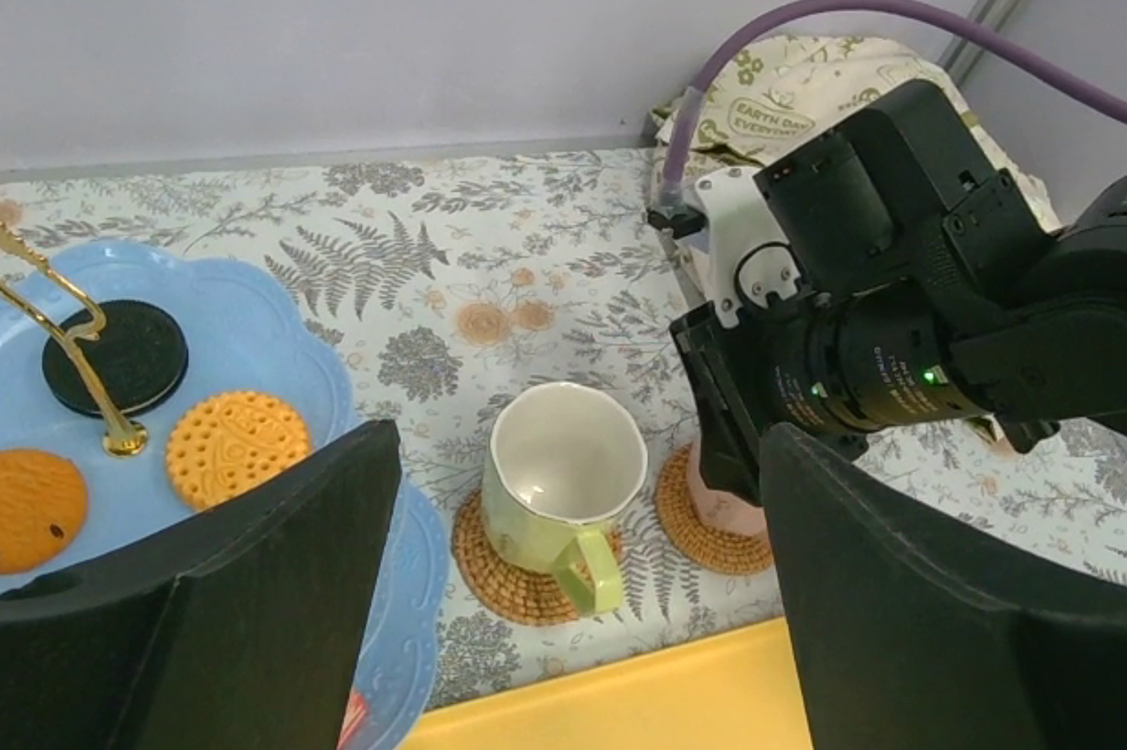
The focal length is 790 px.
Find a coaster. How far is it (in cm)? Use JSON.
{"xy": [736, 557], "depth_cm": 52.4}
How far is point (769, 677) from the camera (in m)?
0.481
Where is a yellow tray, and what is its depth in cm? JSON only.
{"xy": [688, 705], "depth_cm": 46.1}
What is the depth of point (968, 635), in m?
0.069
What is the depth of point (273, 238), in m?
0.599
